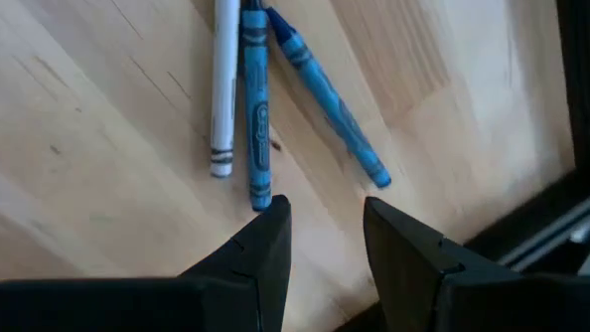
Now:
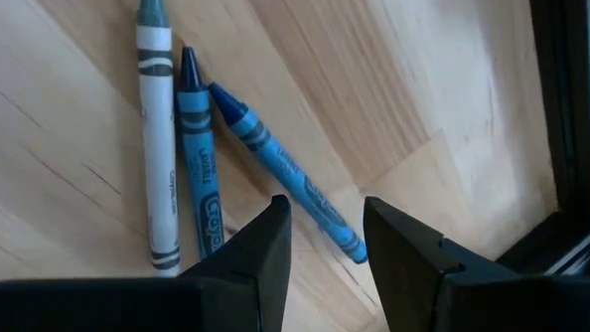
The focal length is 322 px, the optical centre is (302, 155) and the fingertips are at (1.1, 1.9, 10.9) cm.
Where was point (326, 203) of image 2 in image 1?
[356, 127]
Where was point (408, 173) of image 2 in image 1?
[430, 112]
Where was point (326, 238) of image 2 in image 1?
[353, 160]
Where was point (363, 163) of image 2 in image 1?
[389, 95]
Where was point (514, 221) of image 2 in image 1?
[530, 174]
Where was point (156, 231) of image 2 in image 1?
[216, 131]
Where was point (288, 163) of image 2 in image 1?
[327, 83]
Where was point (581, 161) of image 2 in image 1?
out of view
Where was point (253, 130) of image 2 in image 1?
[299, 50]
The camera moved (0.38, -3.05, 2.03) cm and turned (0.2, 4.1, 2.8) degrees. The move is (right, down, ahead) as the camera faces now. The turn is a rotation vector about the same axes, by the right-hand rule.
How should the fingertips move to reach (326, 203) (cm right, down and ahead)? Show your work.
Match in image 1: (356, 127)
Lens distortion: small
Without the rotation = (356, 127) rotated by (-0.2, -4.1, -2.8) degrees = (331, 126)
Shift in y = 126 - 203 = -77 px
Pixels from centre = 126 - 155 = -29 px
Depth = (focal length * move down - pixels from centre * move ahead) / shift = (322 * (-3.05) - (-29) * 2.03) / (-77) = (-982.1 - (-58.87)) / (-77) = -923.23 / (-77) = 12.0 cm
Right of the camera = (x - centre x) * depth / focal length = (326 - 302) * 12.0 / 322 = 0.9 cm
Down from the camera = (y - centre y) * depth / focal length = (203 - 155) * 12.0 / 322 = 1.8 cm
Offset = (right, down, depth) - fingertips = (0.9, 1.8, 12.0) - (1.1, 1.9, 10.9) = (-0.2, -0.1, 1.1) cm
Is that point where the fingertips would close? maybe
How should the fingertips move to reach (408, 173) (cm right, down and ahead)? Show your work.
Match in image 1: (430, 112)
Lens distortion: small
Without the rotation = (430, 112) rotated by (-0.2, -4.1, -2.8) degrees = (402, 109)
Shift in y = 109 - 173 = -64 px
Pixels from centre = 109 - 155 = -46 px
Depth = (focal length * move down - pixels from centre * move ahead) / shift = (322 * (-3.05) - (-46) * 2.03) / (-64) = (-982.1 - (-93.38)) / (-64) = -888.72 / (-64) = 13.9 cm
Right of the camera = (x - centre x) * depth / focal length = (408 - 302) * 13.9 / 322 = 4.6 cm
Down from the camera = (y - centre y) * depth / focal length = (173 - 155) * 13.9 / 322 = 0.8 cm
Offset = (right, down, depth) - fingertips = (4.6, 0.8, 13.9) - (1.1, 1.9, 10.9) = (3.5, -1.1, 3.0) cm
Is that point where the fingertips would close? no
